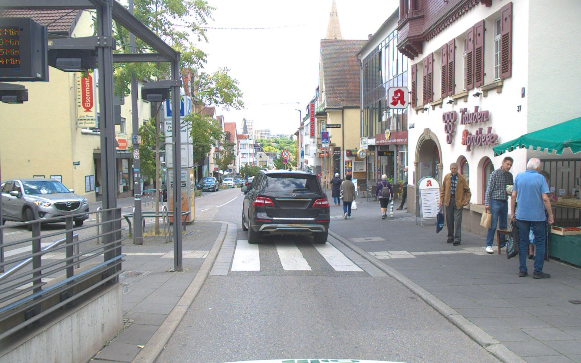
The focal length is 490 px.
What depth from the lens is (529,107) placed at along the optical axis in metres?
9.98

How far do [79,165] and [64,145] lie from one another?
1283mm

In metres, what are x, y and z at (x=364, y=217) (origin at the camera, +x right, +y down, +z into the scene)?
(2.58, 1.37, 18.32)

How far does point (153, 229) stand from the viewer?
46.7 feet

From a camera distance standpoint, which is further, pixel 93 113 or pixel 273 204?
pixel 93 113

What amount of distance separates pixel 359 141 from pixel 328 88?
18.7ft

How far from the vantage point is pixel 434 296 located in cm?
653

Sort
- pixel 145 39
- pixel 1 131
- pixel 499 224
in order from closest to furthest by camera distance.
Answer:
pixel 145 39
pixel 499 224
pixel 1 131

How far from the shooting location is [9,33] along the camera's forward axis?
15.6 ft

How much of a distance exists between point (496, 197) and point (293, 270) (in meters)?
4.45

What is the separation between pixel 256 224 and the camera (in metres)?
10.8

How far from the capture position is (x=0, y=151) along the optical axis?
86.8ft

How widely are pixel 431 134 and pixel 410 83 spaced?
356 cm

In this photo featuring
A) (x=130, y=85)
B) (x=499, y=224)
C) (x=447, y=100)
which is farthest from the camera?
(x=447, y=100)

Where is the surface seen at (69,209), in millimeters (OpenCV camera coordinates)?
(-7427, 972, 16071)

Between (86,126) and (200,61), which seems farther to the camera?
(86,126)

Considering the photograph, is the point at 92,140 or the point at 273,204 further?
the point at 92,140

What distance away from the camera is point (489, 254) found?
31.3 ft

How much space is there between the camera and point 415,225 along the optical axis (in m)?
15.2

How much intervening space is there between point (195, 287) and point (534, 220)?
5.19 m

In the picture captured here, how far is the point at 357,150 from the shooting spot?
43.6m

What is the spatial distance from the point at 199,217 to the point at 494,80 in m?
12.0

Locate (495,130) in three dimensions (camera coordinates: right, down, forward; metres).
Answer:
(4.74, -1.09, 11.58)
